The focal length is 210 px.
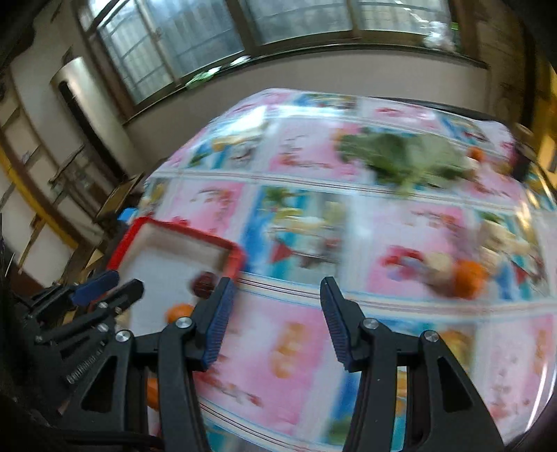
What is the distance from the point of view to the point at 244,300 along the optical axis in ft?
0.666

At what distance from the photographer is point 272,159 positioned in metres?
0.296

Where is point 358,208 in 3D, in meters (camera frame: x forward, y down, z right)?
(0.230, -0.024, 0.093)

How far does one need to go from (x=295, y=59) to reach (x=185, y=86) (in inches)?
27.78

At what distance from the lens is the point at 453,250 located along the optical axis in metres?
0.164

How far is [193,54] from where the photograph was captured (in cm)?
103.8

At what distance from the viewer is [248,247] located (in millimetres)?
240

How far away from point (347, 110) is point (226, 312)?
1.194ft

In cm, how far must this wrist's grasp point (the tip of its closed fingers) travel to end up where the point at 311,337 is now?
7.1

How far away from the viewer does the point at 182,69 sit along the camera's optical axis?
3.712ft

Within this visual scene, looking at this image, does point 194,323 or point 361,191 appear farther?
point 361,191

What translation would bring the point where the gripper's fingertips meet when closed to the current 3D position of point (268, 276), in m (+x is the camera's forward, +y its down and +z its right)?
(0.083, 0.011, -0.009)

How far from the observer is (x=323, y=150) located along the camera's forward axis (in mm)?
285

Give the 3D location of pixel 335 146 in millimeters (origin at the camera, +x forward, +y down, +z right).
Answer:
(283, -119, 85)

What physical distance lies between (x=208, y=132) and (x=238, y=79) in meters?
0.916

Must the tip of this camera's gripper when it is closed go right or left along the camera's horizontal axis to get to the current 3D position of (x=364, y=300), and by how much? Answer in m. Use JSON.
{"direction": "right", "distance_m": 0.076}

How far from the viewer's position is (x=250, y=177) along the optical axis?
290 mm

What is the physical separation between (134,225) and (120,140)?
5.481 ft

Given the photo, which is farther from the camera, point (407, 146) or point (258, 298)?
point (407, 146)

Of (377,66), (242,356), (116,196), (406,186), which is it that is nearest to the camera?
(242,356)

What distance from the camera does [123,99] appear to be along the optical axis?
1.239 meters

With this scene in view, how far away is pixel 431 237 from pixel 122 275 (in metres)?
0.405

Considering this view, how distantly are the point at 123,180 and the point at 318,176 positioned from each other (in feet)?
5.775

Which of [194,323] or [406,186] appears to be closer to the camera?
[194,323]

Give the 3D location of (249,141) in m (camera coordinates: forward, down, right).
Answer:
(0.322, -0.140, -0.043)

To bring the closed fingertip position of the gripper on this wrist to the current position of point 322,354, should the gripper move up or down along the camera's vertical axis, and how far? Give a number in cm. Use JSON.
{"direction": "down", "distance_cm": 6.7}

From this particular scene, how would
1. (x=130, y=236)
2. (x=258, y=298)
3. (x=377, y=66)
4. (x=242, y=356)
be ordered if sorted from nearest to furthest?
1. (x=242, y=356)
2. (x=258, y=298)
3. (x=130, y=236)
4. (x=377, y=66)
